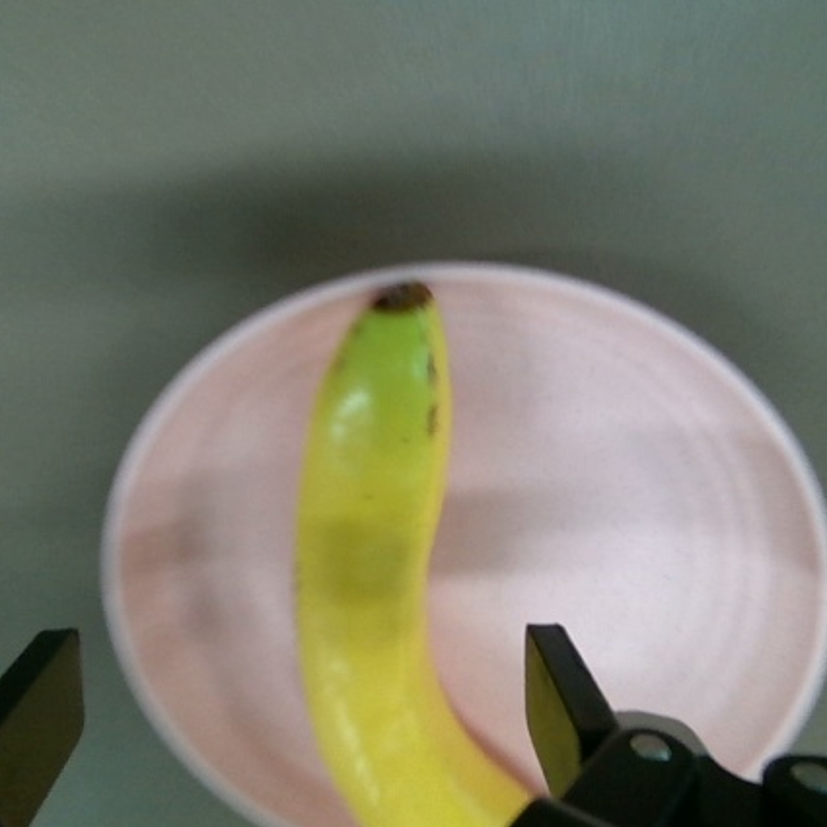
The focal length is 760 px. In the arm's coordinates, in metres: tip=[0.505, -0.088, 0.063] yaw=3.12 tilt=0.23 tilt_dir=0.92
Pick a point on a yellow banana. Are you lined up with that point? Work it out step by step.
Yellow banana: at (374, 555)
Spot straight below the gripper: (327, 556)
Error right in the image ≈ 0.012 m
Error up in the image ≈ 0.000 m
Image right, in the arm's axes = (cos(yaw), sin(yaw)) = (cos(3.12), sin(3.12)) = (-1.000, 0.022)
Image up, in the arm's axes = (-sin(yaw), cos(yaw)) = (-0.022, -1.000)
Move = error right × image right + error up × image up = 0.012 × (-1.000, 0.022) + 0.000 × (-0.022, -1.000) = (-0.012, 0.000) m
New position = tip + move = (0.505, -0.088) + (-0.012, 0.000) = (0.493, -0.088) m
Length of the move = √((-0.012)² + 0.000²) = 0.012 m
Lined up (within 0.02 m)? 0.012 < 0.02, so yes
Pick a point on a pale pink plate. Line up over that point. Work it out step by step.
Pale pink plate: at (641, 499)
Spot straight below the gripper: (327, 556)
Error right in the image ≈ 0.084 m
Error up in the image ≈ 0.007 m
Image right, in the arm's axes = (cos(yaw), sin(yaw)) = (cos(3.12), sin(3.12)) = (-1.000, 0.022)
Image up, in the arm's axes = (-sin(yaw), cos(yaw)) = (-0.022, -1.000)
Move = error right × image right + error up × image up = 0.084 × (-1.000, 0.022) + 0.007 × (-0.022, -1.000) = (-0.084, -0.005) m
New position = tip + move = (0.505, -0.088) + (-0.084, -0.005) = (0.421, -0.093) m
Length of the move = √((-0.084)² + (-0.005)²) = 0.084 m
Lined up to begin with (within 0.02 m)? 0.084 ≥ 0.02, so no
